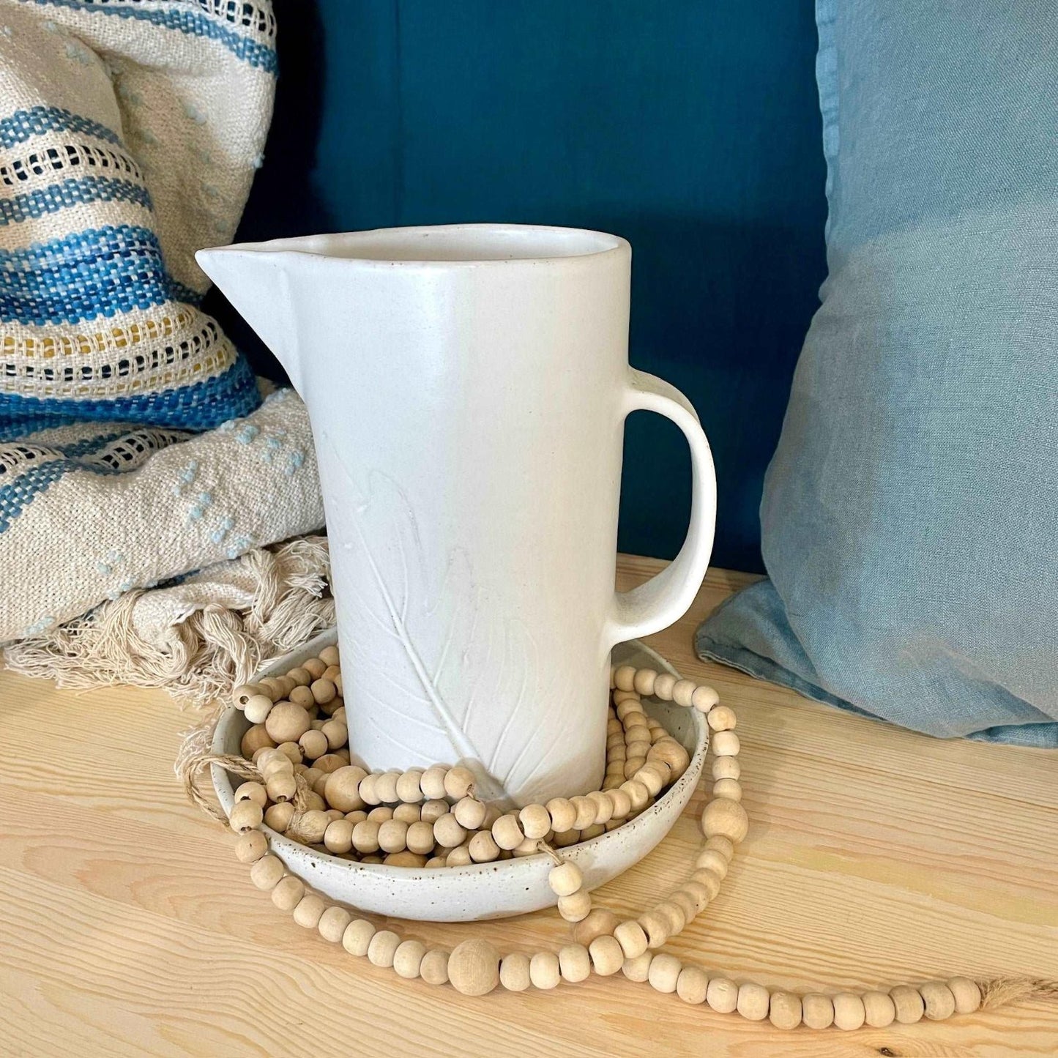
Query: Please estimate the real-world length of the white ceramic pitcher, taking its longest visible dimension. Give it in meters. Reply in plain English.
Result: I'd say 0.218 m.
Query: Quick one: depth of the pitcher rim? Give it in meters. Reply in plain English.
Result: Looks like 0.627 m.
Query: Need the pitcher rim's length. Give it in meters. Reply in plain English.
Result: 0.165 m.
